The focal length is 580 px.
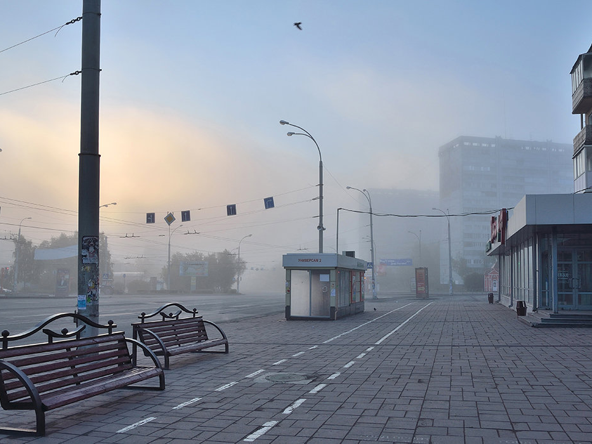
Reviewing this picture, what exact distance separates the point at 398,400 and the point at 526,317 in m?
17.1

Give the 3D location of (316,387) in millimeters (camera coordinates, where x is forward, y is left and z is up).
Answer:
(8434, -307, -2418)

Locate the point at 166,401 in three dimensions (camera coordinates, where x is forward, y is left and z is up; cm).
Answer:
(753, 168, -233)

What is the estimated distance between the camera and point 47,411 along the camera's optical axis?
703 centimetres

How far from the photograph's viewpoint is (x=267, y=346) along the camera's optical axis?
14.0 m

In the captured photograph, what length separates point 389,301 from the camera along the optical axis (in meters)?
51.0

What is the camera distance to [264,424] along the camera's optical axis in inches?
246

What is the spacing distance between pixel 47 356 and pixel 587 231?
2271 cm

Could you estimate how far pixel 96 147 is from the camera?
9192 mm

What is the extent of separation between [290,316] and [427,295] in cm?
3910

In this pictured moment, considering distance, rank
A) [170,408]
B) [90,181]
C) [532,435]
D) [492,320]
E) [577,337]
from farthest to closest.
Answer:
1. [492,320]
2. [577,337]
3. [90,181]
4. [170,408]
5. [532,435]

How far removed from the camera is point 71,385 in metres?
7.34

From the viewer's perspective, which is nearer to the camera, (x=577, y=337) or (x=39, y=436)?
(x=39, y=436)

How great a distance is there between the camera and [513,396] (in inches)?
301

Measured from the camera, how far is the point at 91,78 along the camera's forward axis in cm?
919

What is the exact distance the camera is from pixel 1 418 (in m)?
6.69

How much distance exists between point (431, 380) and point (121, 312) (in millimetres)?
23982

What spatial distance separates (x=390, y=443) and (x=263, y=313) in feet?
80.3

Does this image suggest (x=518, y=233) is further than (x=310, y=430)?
Yes

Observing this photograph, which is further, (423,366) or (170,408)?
(423,366)

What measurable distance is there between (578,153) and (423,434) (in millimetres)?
31600

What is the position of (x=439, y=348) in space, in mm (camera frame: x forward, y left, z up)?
(13284, -3316, -2927)

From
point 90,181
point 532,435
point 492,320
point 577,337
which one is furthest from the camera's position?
point 492,320
